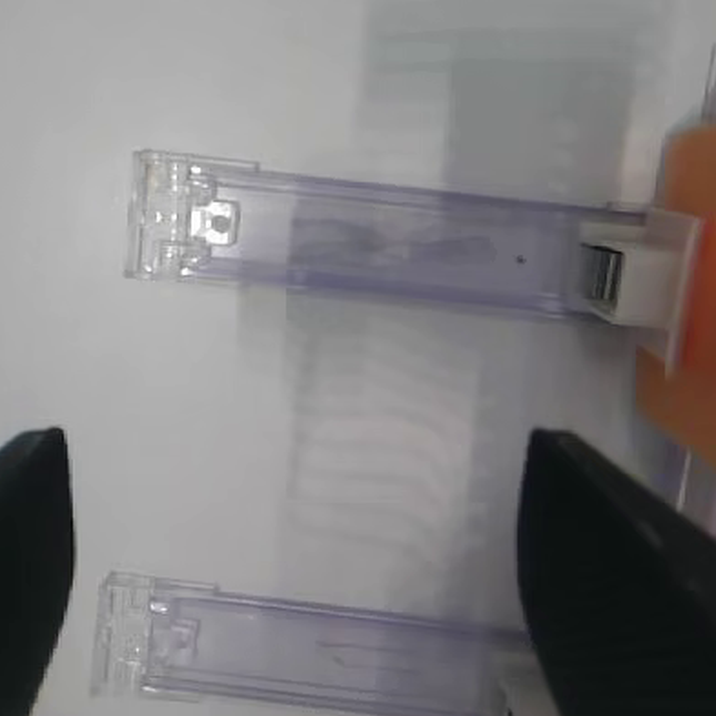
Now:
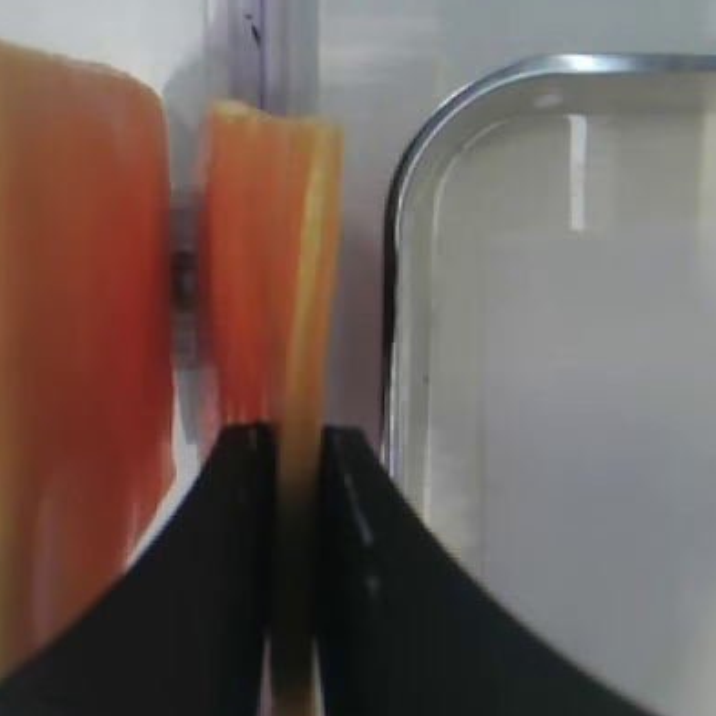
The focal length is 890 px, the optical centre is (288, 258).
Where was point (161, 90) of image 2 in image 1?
[659, 136]
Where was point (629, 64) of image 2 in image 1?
out of view
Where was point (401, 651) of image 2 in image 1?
on the gripper
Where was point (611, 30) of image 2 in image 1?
out of view
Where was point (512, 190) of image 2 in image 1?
out of view
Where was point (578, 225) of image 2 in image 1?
out of view
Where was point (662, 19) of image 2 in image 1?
out of view
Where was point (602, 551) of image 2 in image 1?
out of view
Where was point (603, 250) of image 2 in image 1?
out of view
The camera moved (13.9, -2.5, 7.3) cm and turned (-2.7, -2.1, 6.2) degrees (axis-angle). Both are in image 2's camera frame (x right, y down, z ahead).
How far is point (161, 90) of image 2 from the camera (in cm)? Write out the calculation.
Same point in image 1: (659, 136)
Lens distortion: small
Corrected for the turn = (659, 136) rotated by (2.7, 2.1, -6.2) degrees = (683, 48)
Shift in x = 683 − 161 = 522 px
Pixels from centre = 683 − 288 = 395 px
Depth = (focal length × move right − pixels from centre × move ahead) / shift = (890 × 13.9 − 395 × 7.3) / 522 = (12371 − 2883.5) / 522 = 9487.5 / 522 = 18.2 cm
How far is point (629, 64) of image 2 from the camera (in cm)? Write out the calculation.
Same point in image 1: out of view, so can't triangulate
Estimated depth ≈ 15.6 cm
